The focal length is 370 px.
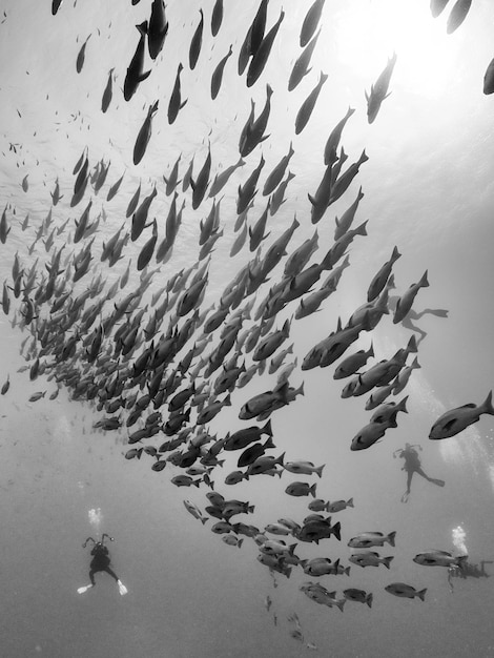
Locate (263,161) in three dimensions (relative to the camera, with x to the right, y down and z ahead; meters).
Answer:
(0.18, -1.83, 4.00)

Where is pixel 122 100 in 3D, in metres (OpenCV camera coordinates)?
(-4.13, -7.58, 12.15)

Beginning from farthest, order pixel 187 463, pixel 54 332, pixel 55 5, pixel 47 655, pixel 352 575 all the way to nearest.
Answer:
pixel 352 575
pixel 47 655
pixel 54 332
pixel 187 463
pixel 55 5

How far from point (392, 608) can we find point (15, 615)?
1284cm

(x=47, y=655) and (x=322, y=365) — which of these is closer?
(x=322, y=365)

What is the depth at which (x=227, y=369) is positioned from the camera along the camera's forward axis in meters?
5.13

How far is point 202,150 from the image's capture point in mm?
14578

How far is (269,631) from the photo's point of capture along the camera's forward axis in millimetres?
11820

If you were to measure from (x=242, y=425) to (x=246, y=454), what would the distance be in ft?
131

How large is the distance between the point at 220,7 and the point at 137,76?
1176 mm

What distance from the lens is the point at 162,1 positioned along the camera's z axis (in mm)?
2457

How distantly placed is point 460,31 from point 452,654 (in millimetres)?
19534

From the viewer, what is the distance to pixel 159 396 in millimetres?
5918

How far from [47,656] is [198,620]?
441cm

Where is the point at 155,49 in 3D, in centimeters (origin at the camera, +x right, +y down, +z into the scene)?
(-68, -208, 273)

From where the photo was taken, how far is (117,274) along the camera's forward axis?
81.4 feet

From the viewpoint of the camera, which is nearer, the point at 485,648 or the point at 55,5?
the point at 55,5

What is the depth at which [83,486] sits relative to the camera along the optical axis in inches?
747

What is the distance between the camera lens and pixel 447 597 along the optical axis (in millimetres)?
13789

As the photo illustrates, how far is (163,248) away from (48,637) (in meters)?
13.3

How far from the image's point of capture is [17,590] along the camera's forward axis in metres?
12.4

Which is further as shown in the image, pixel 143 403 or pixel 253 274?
pixel 143 403

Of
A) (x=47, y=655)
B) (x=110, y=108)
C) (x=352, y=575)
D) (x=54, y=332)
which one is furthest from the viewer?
(x=352, y=575)
